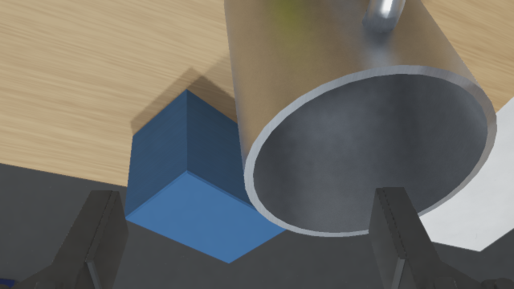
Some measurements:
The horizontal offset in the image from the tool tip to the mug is 50 millimetres right.
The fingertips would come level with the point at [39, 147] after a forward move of 120 millimetres.
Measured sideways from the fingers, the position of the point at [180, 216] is 38 millimetres left.
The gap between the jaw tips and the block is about 78 millimetres.
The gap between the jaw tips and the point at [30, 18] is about 152 millimetres.
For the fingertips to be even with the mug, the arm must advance 79 millimetres.
